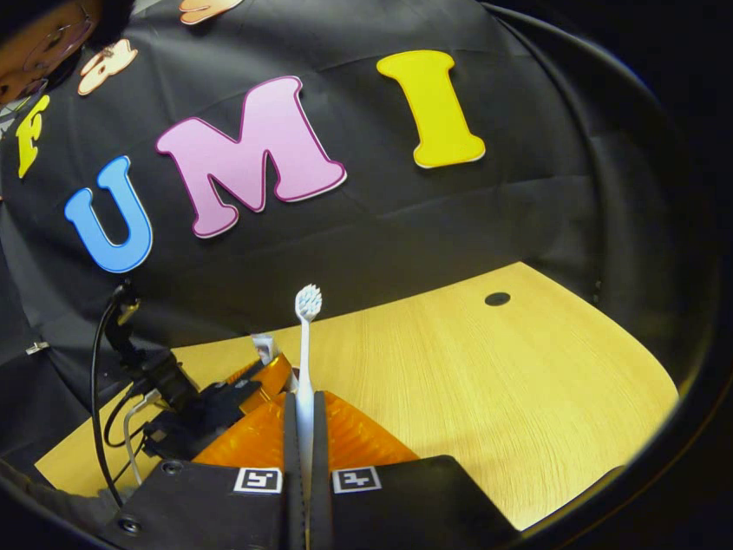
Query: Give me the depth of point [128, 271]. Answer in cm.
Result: 54 cm
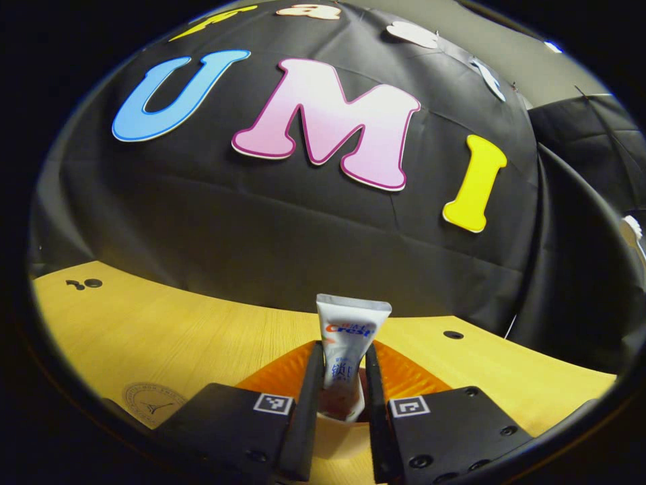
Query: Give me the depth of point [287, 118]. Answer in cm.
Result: 34 cm
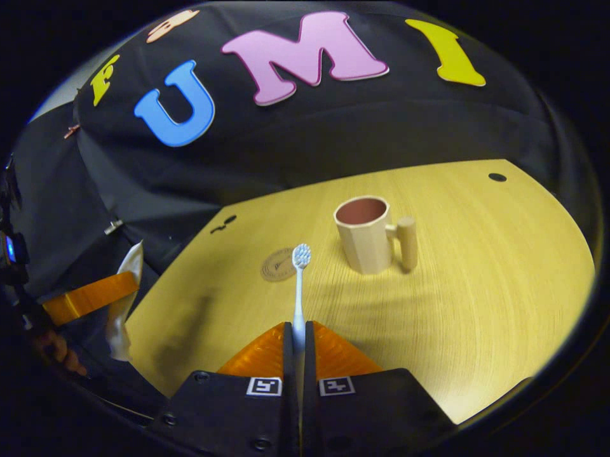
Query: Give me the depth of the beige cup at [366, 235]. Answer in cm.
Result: 24 cm
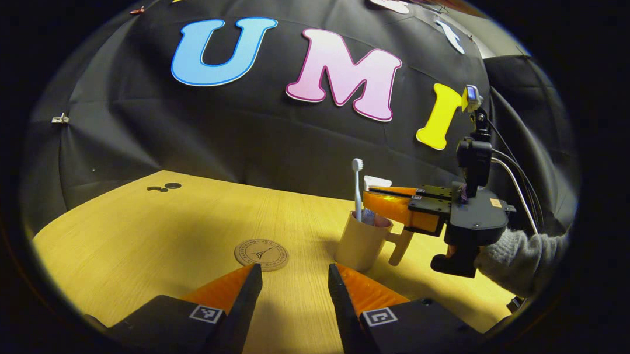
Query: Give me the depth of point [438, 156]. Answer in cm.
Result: 64 cm
